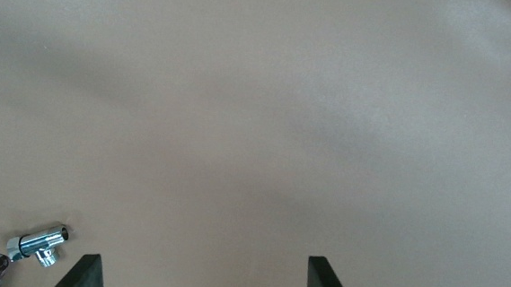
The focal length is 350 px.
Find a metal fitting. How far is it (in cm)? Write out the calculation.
Position in the image: (40, 243)
Endpoints: (9, 258), (61, 243)
Apparent size = sqrt((61 - 9)**2 + (258 - 243)**2) = 54 px
Actual size ~ 5.4 cm
Depth = focal length * actual size / apparent size = 350 * 5.4 / 54 = 35.0 cm
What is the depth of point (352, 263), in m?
0.438
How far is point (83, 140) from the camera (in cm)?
35.3
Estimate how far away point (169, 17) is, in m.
0.326
